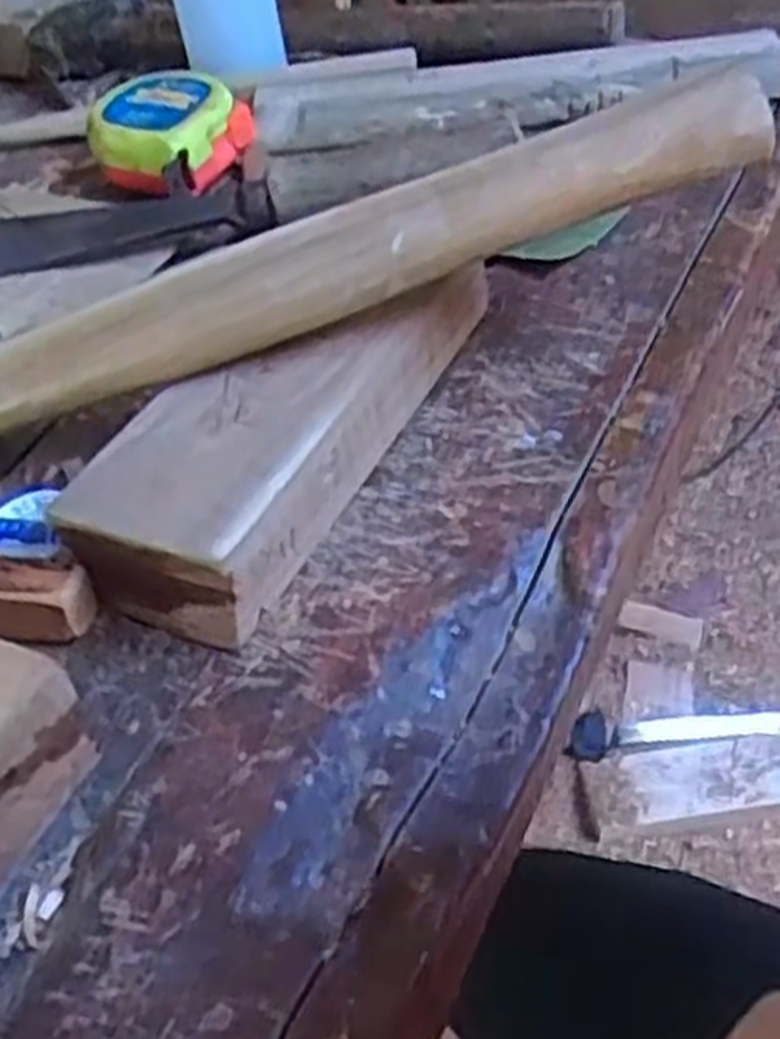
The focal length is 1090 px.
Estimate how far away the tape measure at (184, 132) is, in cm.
49.3
